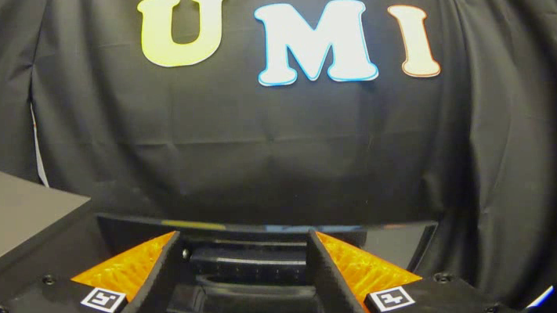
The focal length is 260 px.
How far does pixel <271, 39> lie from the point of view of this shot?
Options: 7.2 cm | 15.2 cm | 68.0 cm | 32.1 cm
68.0 cm

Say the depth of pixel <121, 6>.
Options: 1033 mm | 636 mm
636 mm

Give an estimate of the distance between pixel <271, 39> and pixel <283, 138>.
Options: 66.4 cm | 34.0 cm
34.0 cm

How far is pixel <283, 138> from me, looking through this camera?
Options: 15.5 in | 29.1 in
29.1 in

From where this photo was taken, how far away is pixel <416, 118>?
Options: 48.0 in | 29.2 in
29.2 in

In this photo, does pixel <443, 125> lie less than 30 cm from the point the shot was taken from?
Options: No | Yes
No

